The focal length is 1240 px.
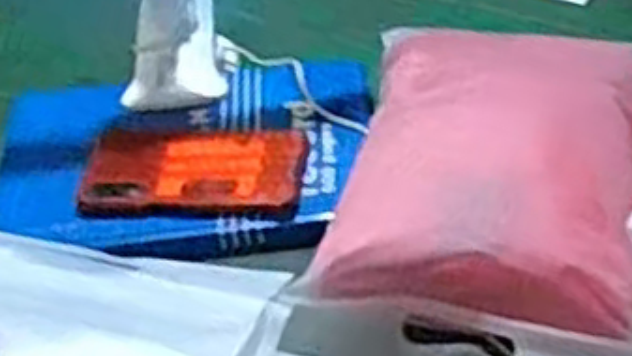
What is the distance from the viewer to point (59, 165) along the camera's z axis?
37.51 inches

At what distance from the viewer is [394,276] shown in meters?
0.783

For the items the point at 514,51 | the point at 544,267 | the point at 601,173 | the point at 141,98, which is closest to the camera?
the point at 544,267

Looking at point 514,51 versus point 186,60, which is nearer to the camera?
point 514,51

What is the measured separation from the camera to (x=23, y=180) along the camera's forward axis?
944mm

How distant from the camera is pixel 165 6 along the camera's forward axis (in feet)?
3.344

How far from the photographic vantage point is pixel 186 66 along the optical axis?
1.023m

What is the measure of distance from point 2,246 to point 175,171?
0.745 ft

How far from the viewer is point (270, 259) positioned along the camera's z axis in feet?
2.898

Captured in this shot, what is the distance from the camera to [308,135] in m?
0.950

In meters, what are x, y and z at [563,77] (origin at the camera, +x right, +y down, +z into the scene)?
(0.175, -0.071, 0.865)

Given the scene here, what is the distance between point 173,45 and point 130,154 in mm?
116

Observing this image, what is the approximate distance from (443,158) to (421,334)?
12.5 centimetres

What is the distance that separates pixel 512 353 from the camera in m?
0.770

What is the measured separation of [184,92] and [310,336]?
0.304 m

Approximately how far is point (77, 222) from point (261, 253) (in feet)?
0.472

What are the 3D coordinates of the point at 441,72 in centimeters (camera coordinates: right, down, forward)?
(9.4, -8.0, 92.7)

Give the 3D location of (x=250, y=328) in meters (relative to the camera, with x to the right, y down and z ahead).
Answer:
(-0.034, 0.079, 0.656)

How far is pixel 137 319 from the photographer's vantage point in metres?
0.664

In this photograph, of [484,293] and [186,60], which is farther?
[186,60]

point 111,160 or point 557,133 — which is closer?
point 557,133

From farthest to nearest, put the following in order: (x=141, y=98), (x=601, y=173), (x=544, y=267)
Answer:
(x=141, y=98), (x=601, y=173), (x=544, y=267)

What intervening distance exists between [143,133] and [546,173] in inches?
13.19
